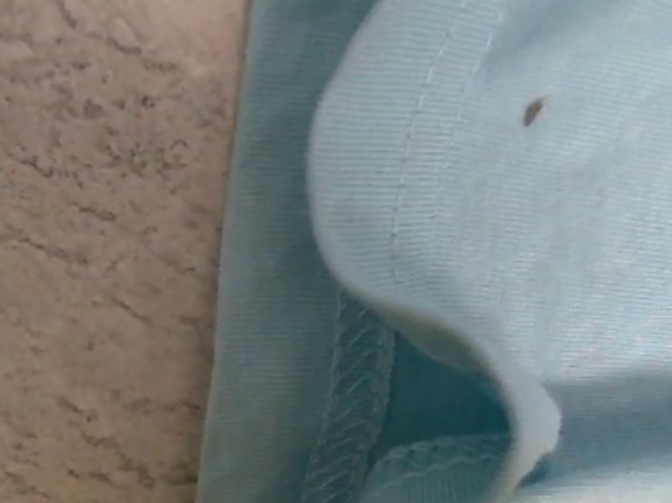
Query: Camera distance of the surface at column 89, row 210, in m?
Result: 0.073
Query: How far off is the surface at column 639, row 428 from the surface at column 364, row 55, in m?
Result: 0.061
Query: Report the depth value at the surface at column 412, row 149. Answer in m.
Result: 0.079
